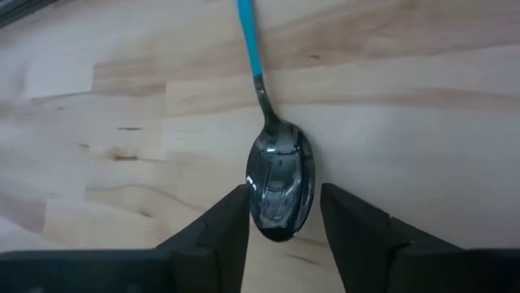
Question: How much do I need to move up or down, in my own frame, to center the gripper on the spoon, in meters?
Answer: 0.012 m up

Question: how far to the handle from the fingertips
[A] 0.024 m [B] 0.012 m [C] 0.088 m [D] 0.046 m
Answer: C

Question: Side offset from my fingertips to the spoon, in meters?
Answer: 0.002 m to the left

Question: How far forward is the spoon, measured from the fingertips along where the gripper points, in meters?
Answer: 0.006 m

